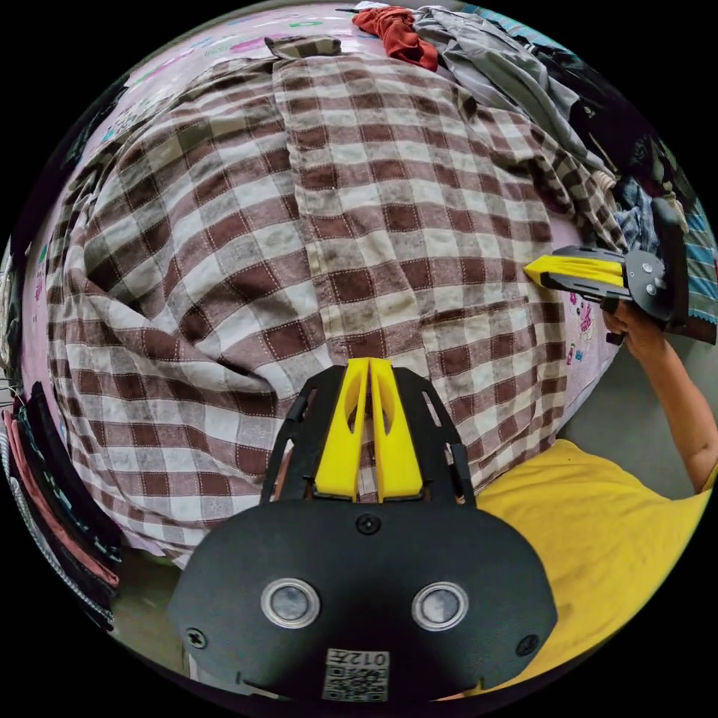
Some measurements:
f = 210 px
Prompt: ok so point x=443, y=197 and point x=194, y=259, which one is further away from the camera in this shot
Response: point x=443, y=197

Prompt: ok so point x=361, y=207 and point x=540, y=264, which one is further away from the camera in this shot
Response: point x=540, y=264

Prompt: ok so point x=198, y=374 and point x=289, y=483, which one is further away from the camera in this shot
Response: point x=198, y=374

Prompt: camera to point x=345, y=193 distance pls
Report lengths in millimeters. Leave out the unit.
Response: 152

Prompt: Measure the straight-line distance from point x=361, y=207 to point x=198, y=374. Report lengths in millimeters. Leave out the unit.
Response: 204

